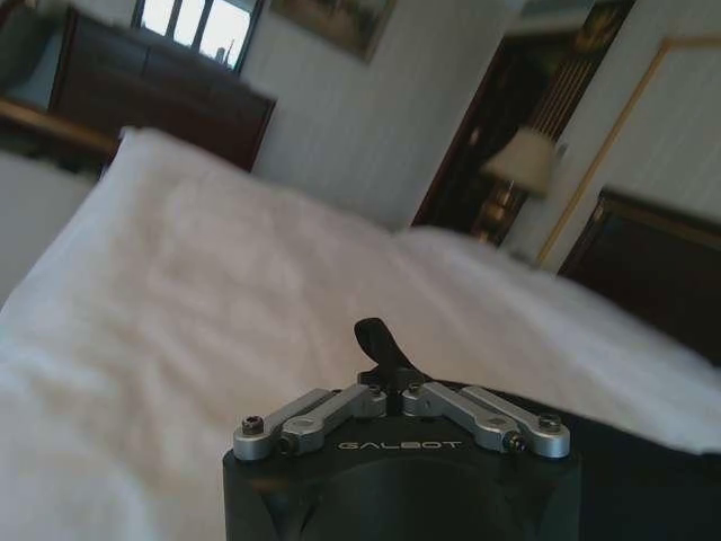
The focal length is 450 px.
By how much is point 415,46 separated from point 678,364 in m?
3.054

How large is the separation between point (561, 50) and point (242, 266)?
128.97 inches

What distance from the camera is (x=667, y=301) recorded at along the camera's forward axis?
1.949 m

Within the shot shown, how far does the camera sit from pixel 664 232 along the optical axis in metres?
2.020

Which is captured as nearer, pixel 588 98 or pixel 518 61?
pixel 588 98

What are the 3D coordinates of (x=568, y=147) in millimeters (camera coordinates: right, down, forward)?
(1235, -780, 2667)

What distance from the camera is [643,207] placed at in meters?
2.099

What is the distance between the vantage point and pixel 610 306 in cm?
201.6

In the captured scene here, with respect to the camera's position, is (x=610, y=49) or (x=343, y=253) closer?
(x=343, y=253)

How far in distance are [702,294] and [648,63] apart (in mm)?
1316

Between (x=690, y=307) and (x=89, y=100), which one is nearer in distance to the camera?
(x=690, y=307)

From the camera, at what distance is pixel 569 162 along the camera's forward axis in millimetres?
2626

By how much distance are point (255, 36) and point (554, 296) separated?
2.678m

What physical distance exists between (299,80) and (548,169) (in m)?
1.859

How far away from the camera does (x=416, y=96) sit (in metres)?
3.555

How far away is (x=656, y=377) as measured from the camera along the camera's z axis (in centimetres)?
99.7

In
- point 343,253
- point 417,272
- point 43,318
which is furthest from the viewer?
point 417,272

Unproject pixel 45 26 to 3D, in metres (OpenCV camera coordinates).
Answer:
(-1.690, -1.330, 2.349)

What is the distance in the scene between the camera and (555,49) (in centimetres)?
313.8

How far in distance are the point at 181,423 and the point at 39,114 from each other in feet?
4.410

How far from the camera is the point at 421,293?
1.037 metres

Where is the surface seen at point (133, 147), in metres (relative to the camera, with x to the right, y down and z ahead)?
(-0.648, -0.365, 1.246)

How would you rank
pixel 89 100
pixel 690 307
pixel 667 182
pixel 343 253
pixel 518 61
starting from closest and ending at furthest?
pixel 343 253
pixel 690 307
pixel 667 182
pixel 89 100
pixel 518 61
